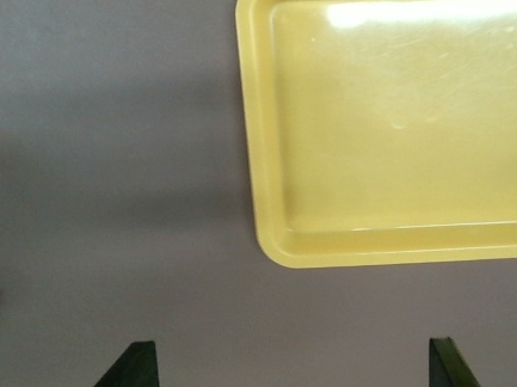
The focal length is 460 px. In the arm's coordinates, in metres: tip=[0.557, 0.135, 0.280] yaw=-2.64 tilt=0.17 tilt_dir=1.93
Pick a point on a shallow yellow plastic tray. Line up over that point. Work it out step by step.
Shallow yellow plastic tray: pixel (438, 104)
Going straight down, the gripper lands at: (316, 157)
Gap right in the image ≈ 0.111 m
Gap up in the image ≈ 0.049 m
Image right, in the arm's axes = (cos(yaw), sin(yaw)) = (cos(-2.64), sin(-2.64)) = (-0.877, -0.481)
Image up, in the arm's axes = (-sin(yaw), cos(yaw)) = (0.481, -0.877)
Move = gap right × image right + gap up × image up = 0.111 × (-0.877, -0.481) + 0.049 × (0.481, -0.877) = (-0.074, -0.096) m
Goal = tip + move = (0.557, 0.135) + (-0.074, -0.096) = (0.483, 0.039) m
Length of the move = √((-0.074)² + (-0.096)²) = 0.121 m
Lined up before moving (within 0.02 m)? 0.121 ≥ 0.02, so no
